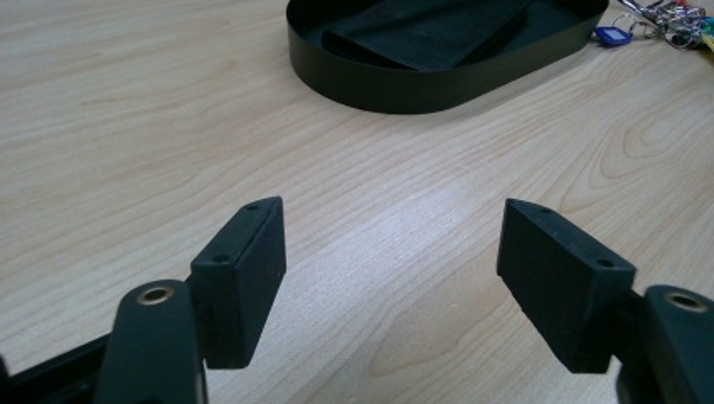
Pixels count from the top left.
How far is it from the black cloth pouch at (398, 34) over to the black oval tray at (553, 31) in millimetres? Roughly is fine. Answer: The distance from the black cloth pouch at (398, 34) to the black oval tray at (553, 31) is 166 millimetres.
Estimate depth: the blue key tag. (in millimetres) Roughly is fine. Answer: Looking through the camera, the blue key tag is about 313 millimetres away.
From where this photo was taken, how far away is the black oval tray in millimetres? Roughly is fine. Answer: The estimated depth of the black oval tray from the camera is 326 millimetres.
